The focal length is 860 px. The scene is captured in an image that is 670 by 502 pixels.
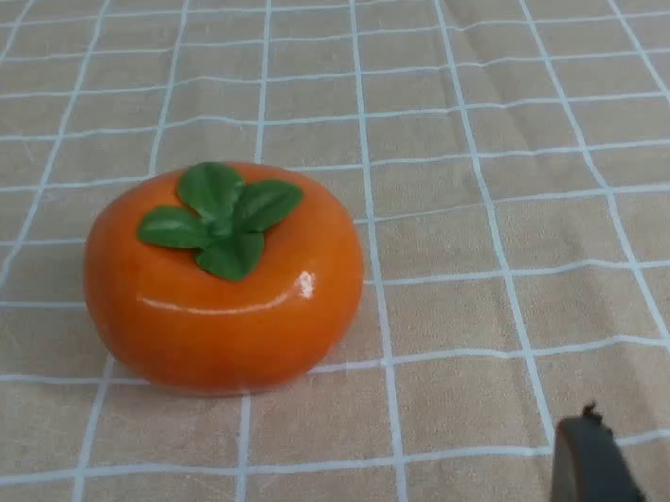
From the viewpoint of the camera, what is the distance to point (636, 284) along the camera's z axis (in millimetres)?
316

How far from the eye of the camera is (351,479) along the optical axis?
10.25 inches

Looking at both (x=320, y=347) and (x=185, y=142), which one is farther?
(x=185, y=142)

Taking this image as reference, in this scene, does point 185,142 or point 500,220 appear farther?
point 185,142

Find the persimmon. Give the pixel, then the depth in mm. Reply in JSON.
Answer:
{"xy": [224, 295], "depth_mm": 252}

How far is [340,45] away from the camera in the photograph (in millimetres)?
470

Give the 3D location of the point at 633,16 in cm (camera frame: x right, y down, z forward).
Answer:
(16.2, -12.8, 47.2)

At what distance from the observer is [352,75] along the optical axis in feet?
1.464

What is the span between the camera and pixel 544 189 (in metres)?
0.362

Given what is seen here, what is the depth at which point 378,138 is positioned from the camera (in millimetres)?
400

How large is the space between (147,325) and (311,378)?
63 mm

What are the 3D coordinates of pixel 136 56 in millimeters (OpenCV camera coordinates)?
(-109, -107, 477)

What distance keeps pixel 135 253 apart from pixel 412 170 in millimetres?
156

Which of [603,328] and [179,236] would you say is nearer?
[179,236]

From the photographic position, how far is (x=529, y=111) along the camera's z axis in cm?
40.8

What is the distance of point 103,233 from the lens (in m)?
0.272

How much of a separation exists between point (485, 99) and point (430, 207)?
0.089 m

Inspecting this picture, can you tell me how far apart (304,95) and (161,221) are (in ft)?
0.612
